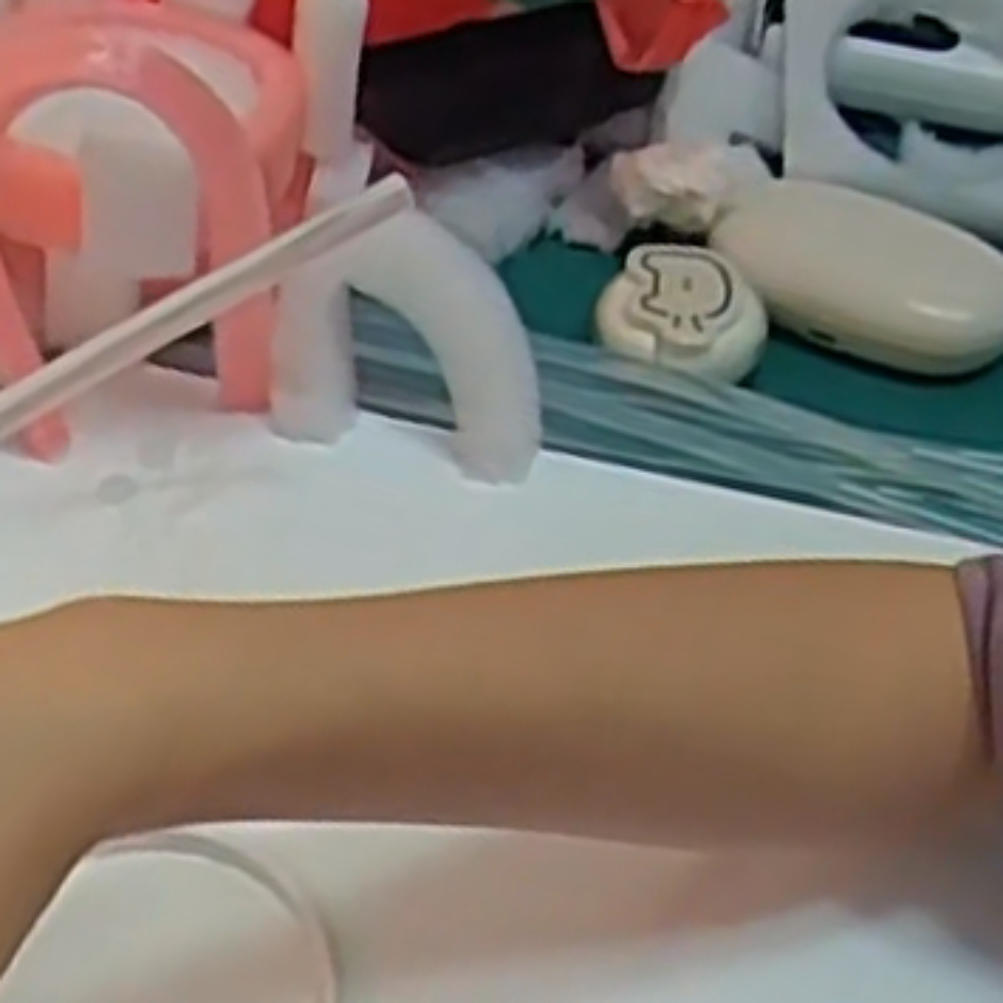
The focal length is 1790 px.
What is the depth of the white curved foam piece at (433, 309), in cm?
48.4
